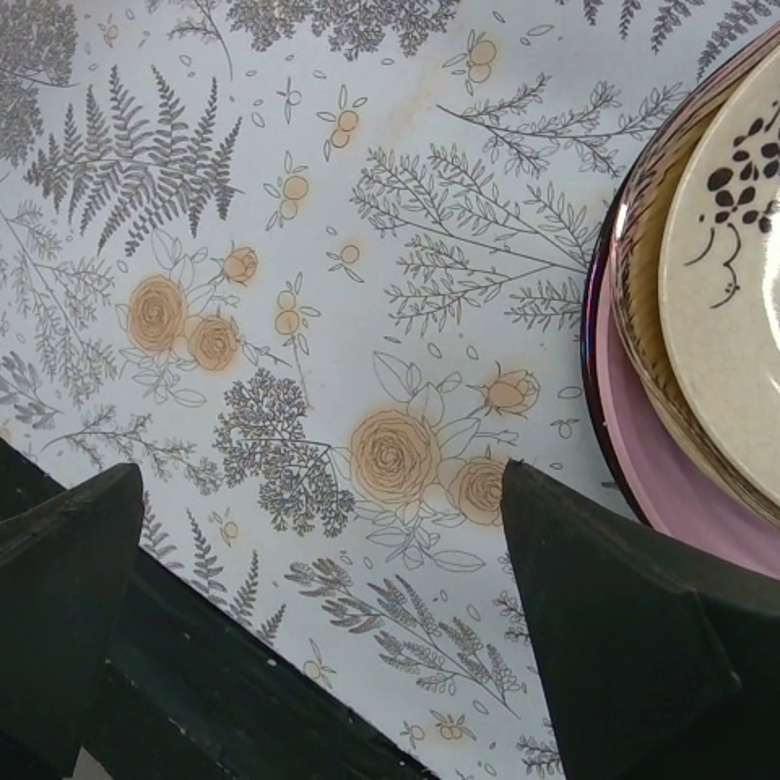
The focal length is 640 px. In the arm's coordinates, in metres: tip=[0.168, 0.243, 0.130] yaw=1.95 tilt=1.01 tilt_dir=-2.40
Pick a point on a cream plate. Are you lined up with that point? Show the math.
Cream plate: at (754, 242)
Spot straight below the gripper: (468, 457)
Gap right in the picture ~ 0.093 m
Gap up in the picture ~ 0.063 m
Picture right, in the arm's axes = (cos(yaw), sin(yaw)) = (cos(1.95), sin(1.95)) = (-0.370, 0.929)
Picture up, in the arm's axes = (-sin(yaw), cos(yaw)) = (-0.929, -0.370)
Move = gap right * picture right + gap up * picture up = 0.093 * (-0.370, 0.929) + 0.063 * (-0.929, -0.370) = (-0.093, 0.063) m
Goal = tip + move = (0.168, 0.243) + (-0.093, 0.063) = (0.075, 0.306) m
Length of the move = sqrt((-0.093)**2 + 0.063**2) = 0.112 m
Lined up (within 0.02 m)? 0.112 >= 0.02, so no
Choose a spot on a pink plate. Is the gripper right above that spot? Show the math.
Pink plate: at (681, 504)
Spot straight below the gripper: (468, 457)
Gap right in the picture ~ 0.074 m
Gap up in the picture ~ -0.010 m
Picture right, in the arm's axes = (cos(yaw), sin(yaw)) = (cos(1.95), sin(1.95)) = (-0.370, 0.929)
Picture up, in the arm's axes = (-sin(yaw), cos(yaw)) = (-0.929, -0.370)
Move = gap right * picture right + gap up * picture up = 0.074 * (-0.370, 0.929) + (-0.010) * (-0.929, -0.370) = (-0.018, 0.072) m
Goal = tip + move = (0.168, 0.243) + (-0.018, 0.072) = (0.150, 0.315) m
Length of the move = sqrt((-0.018)**2 + 0.072**2) = 0.074 m
Lined up (within 0.02 m)? 0.074 >= 0.02, so no
